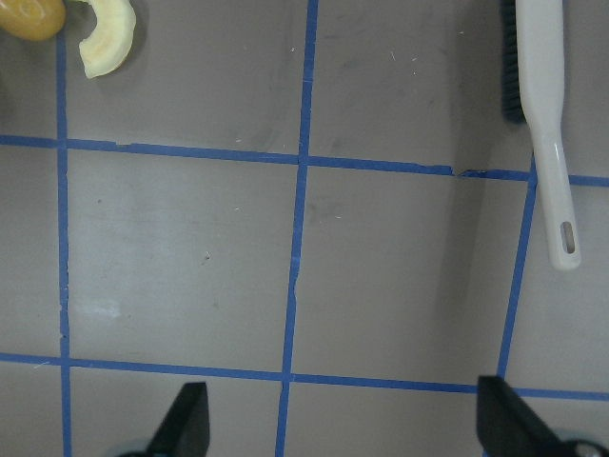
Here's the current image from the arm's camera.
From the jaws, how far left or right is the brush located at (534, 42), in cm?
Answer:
Right 18.1 centimeters
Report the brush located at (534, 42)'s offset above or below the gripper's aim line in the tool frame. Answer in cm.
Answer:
Up 19.5 centimeters
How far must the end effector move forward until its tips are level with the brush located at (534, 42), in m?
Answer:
About 0.240 meters
